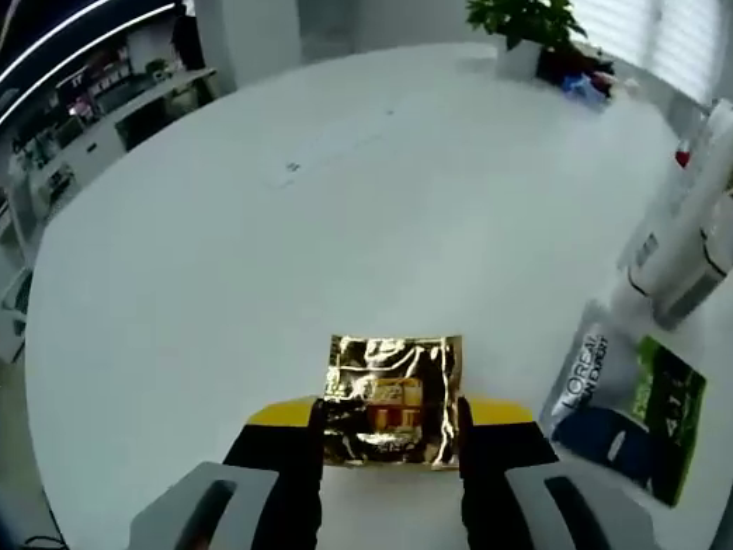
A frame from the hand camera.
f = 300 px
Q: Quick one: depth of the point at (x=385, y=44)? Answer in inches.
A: 82.9 in
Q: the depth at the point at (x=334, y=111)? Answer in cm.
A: 45.1 cm
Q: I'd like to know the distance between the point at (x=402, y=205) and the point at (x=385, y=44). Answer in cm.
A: 274.1 cm
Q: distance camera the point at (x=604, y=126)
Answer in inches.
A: 17.2 in
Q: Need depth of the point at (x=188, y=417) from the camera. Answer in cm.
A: 15.9 cm
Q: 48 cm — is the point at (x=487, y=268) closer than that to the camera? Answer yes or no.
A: yes
